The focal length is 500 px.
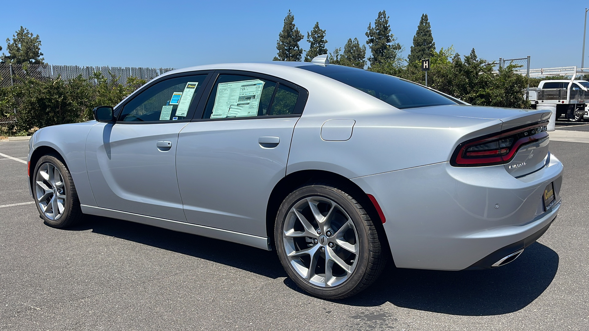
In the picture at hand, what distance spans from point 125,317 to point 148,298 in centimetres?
29

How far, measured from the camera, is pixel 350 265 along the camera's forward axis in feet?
10.6

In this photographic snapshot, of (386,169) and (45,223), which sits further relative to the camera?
(45,223)

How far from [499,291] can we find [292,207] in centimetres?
149

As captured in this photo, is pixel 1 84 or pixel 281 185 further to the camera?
pixel 1 84

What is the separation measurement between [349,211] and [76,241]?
2.93 metres

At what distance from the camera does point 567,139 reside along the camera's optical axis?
14172 millimetres

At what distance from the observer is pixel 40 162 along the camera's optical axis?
5.12m

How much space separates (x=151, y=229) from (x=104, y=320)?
7.18 feet

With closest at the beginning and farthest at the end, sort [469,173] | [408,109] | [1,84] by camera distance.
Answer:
[469,173] < [408,109] < [1,84]

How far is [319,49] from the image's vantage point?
64188 mm

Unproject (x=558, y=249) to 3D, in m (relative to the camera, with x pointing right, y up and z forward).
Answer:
(2.20, -0.70, 4.18)

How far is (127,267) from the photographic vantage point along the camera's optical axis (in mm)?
3959

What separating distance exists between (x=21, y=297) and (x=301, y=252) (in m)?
1.91

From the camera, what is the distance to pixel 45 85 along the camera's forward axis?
56.9 ft

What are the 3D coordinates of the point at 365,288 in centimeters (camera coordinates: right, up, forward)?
(44, -77, 312)

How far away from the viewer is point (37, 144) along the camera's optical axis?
5129mm

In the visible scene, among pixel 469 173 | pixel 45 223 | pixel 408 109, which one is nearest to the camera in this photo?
pixel 469 173

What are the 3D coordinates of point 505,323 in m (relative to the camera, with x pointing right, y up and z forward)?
(1.21, -0.91, 2.87)

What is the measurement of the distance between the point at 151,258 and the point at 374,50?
64603 mm

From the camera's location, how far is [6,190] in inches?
288

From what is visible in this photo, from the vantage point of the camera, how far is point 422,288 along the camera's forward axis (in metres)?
3.45

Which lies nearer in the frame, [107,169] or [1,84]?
[107,169]
